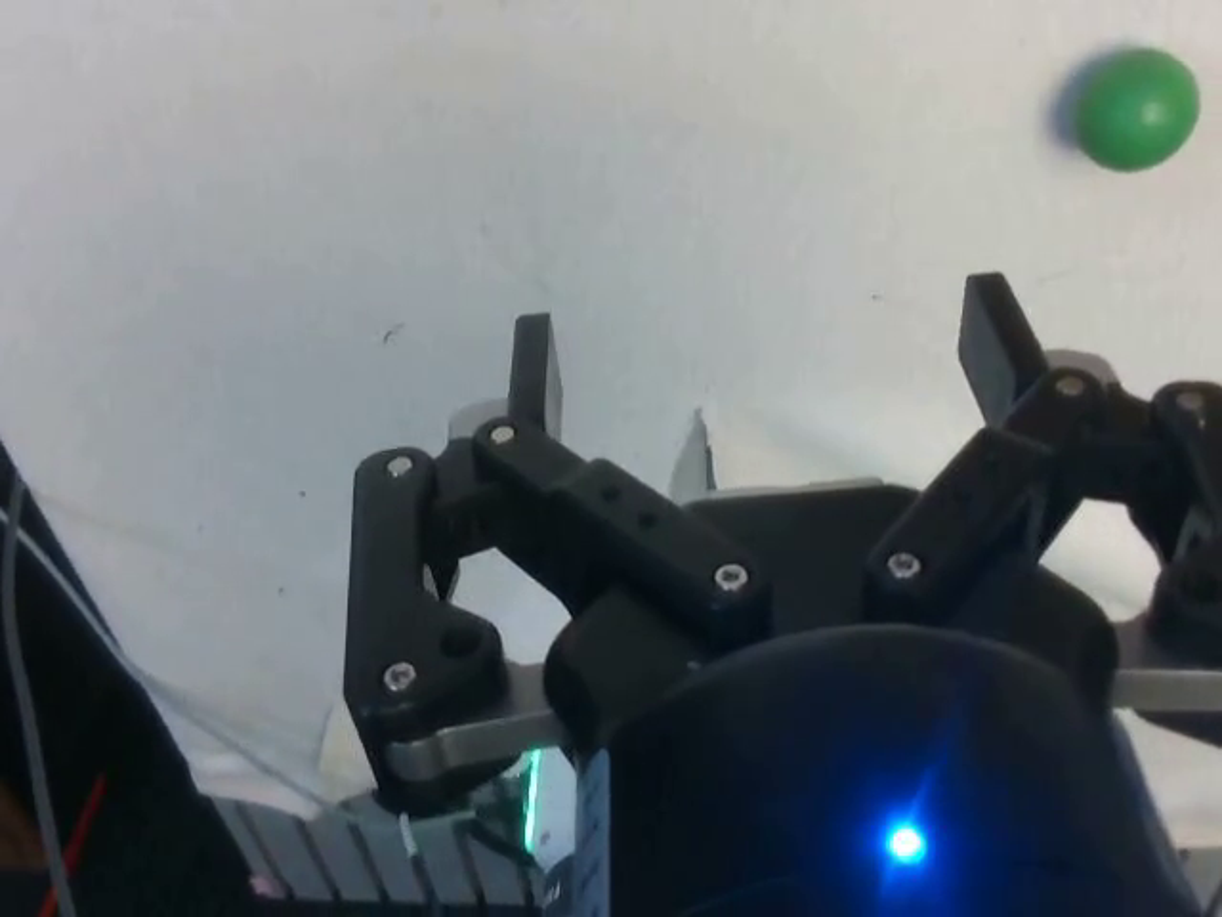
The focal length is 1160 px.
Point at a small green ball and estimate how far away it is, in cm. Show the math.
Pixel: (1138, 104)
Endpoints: (1137, 50), (1137, 169)
Size in pixels = 169 − 50 = 119 px
Real size ≈ 4.3 cm
Distance = focal length × real size ÷ size in pixels = 1160 × 4.3 ÷ 119 = 41.9 cm
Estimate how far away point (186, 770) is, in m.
0.97
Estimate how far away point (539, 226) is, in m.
0.51
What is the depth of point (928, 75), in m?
0.45
